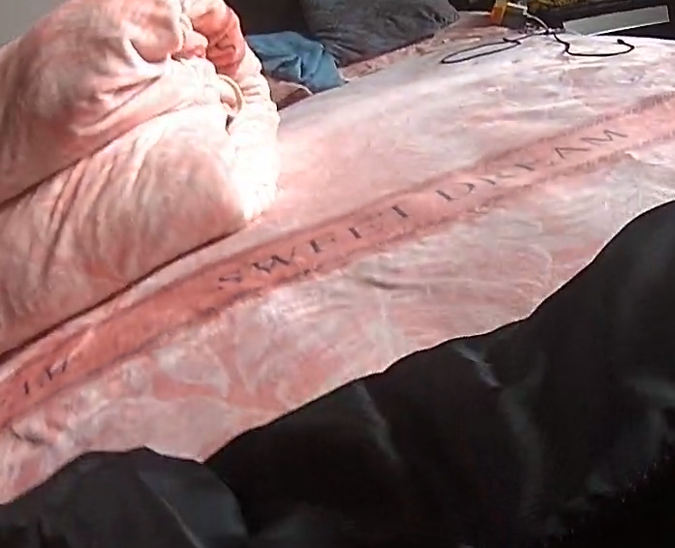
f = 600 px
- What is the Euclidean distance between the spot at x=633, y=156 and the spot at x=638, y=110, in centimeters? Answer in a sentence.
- I'd say 15.9 cm.
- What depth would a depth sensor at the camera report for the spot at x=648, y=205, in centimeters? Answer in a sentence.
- Its depth is about 39.0 cm.
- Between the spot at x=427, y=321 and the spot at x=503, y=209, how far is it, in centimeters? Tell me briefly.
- Somewhere around 14.9 cm.
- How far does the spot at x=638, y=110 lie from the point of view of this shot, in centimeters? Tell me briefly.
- 59.5 cm.
